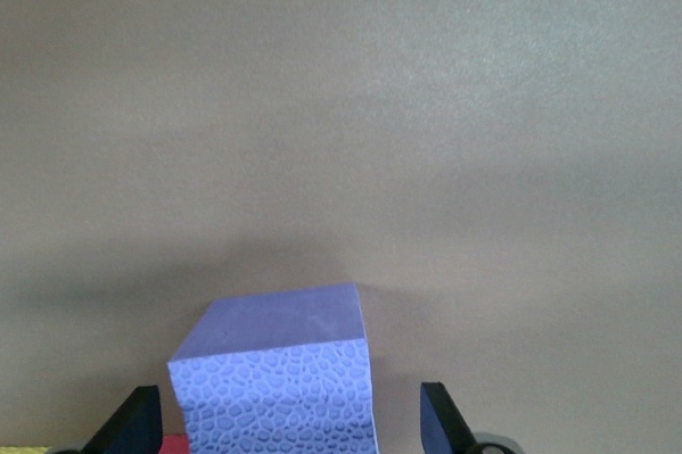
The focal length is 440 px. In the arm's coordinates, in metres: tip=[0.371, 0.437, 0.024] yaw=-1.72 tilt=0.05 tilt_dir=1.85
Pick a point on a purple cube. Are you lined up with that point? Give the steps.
Purple cube: pixel (278, 401)
Where the gripper would land: (291, 391)
Gap right in the image ~ -0.001 m
Gap up in the image ~ 0.013 m (measured in the arm's xy plane; from this camera angle, the point appears below the landing spot)
Image right, in the arm's axes = (cos(yaw), sin(yaw)) = (cos(-1.72), sin(-1.72)) = (-0.149, -0.989)
Image up, in the arm's axes = (-sin(yaw), cos(yaw)) = (0.989, -0.149)
Move = gap right * image right + gap up * image up = -0.001 * (-0.149, -0.989) + 0.013 * (0.989, -0.149) = (0.013, -0.001) m
New position = tip + move = (0.371, 0.437) + (0.013, -0.001) = (0.384, 0.436) m
Distance to move = sqrt(0.013**2 + (-0.001)**2) = 0.013 m
Lined up (within 0.02 m)? 0.013 < 0.02, so yes
